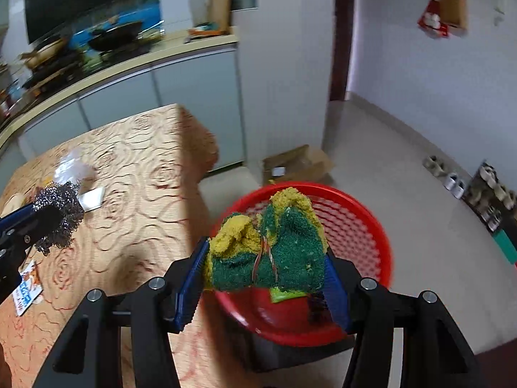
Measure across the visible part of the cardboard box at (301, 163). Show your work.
Actual size ≈ 32.0 cm
Opposite edges: (263, 166), (332, 161)
Size in the image = √((332 − 263)² + (166 − 161)²) = 69 px
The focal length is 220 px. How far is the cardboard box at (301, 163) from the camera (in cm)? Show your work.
Depth = focal length × actual size ÷ size in the image = 220 × 32.0 ÷ 69 = 102.0 cm
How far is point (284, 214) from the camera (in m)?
0.098
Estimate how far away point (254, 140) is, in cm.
106.8
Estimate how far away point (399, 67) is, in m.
1.379
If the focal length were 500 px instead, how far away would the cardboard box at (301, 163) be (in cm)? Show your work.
Depth = focal length × actual size ÷ size in the image = 500 × 32.0 ÷ 69 = 231.9 cm
